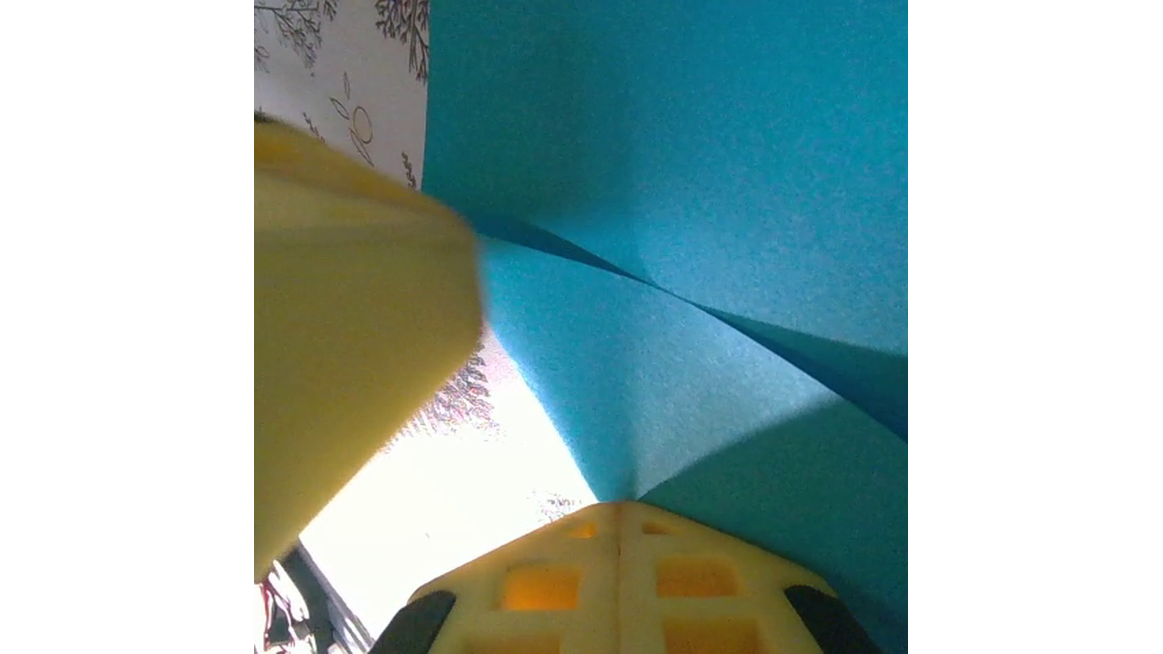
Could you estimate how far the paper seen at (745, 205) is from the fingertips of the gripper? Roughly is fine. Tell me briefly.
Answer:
Approximately 6 cm.
